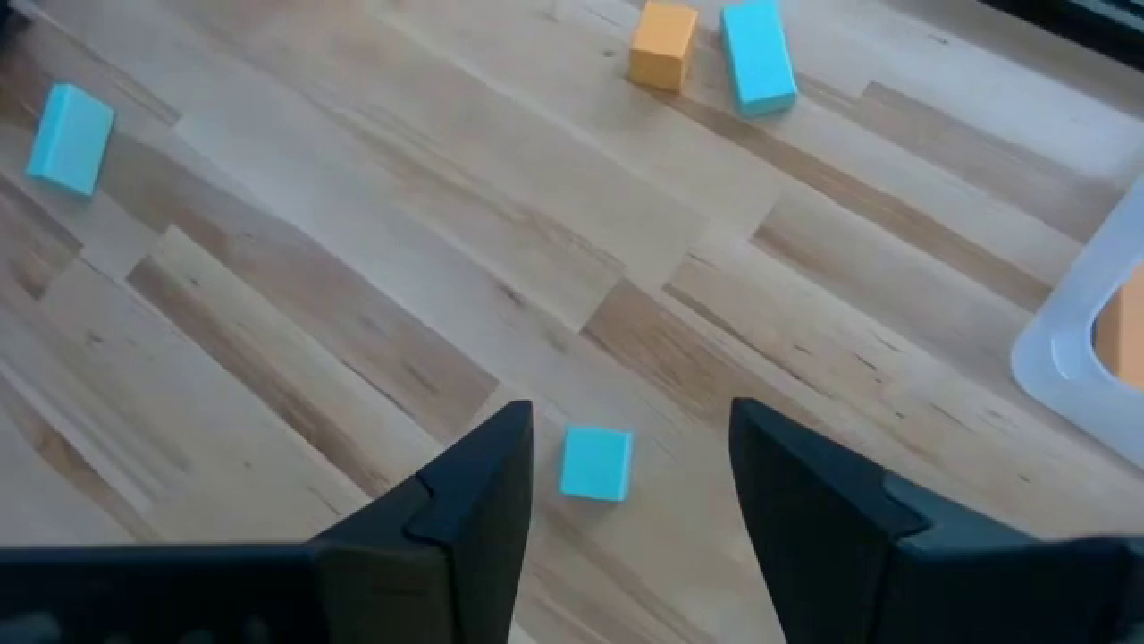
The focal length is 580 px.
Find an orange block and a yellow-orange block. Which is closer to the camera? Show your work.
Orange block: at (1118, 337), depth ≈ 25.7 cm
Yellow-orange block: at (656, 63), depth ≈ 30.9 cm
Compare the depths: 25.7 < 30.9
Closer: orange block
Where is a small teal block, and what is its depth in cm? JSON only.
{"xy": [65, 161], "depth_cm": 34.8}
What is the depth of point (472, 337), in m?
0.313
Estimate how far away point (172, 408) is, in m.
0.327
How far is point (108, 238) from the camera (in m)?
0.358
